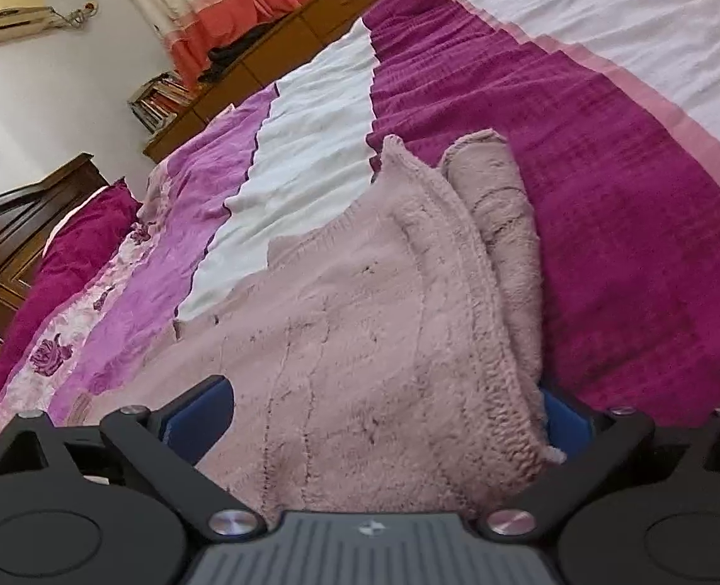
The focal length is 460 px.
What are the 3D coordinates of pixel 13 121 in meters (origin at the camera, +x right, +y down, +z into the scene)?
(-1.651, -0.781, 1.668)

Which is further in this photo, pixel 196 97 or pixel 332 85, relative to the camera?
pixel 196 97

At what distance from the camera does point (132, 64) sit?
2488 mm

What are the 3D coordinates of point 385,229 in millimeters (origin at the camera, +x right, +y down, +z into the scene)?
(12, -30, 226)

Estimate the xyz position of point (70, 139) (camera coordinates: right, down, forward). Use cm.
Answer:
(-149.4, -76.4, 199.4)

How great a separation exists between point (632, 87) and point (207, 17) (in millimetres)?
2591

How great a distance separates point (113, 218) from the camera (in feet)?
4.360

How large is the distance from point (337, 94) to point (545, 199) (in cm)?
61.7

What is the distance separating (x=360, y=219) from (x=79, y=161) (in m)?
2.216

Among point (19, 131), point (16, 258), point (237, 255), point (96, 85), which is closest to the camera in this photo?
point (237, 255)

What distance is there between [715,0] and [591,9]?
0.431 ft

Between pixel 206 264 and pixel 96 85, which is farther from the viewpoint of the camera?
pixel 96 85

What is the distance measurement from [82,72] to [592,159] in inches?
118.46

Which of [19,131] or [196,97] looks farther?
[196,97]

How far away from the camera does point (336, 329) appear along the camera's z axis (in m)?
0.186

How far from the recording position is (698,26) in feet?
0.585

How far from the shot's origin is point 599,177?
17.5cm

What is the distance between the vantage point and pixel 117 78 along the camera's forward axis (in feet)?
8.291

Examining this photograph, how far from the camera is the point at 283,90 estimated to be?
3.355ft

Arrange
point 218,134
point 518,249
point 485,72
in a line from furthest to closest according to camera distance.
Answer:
1. point 218,134
2. point 485,72
3. point 518,249

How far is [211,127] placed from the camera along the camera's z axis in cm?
119.8

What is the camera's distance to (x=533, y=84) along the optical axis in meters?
0.255

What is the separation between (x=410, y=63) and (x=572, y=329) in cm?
53.2
